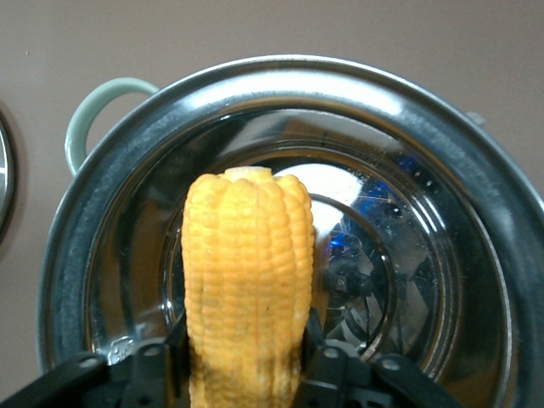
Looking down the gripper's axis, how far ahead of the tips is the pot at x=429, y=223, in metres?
0.029 m
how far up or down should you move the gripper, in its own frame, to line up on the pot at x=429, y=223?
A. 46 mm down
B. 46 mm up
B
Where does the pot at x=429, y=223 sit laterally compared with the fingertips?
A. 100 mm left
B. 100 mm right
B
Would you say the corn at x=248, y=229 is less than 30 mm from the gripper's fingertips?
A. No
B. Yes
A
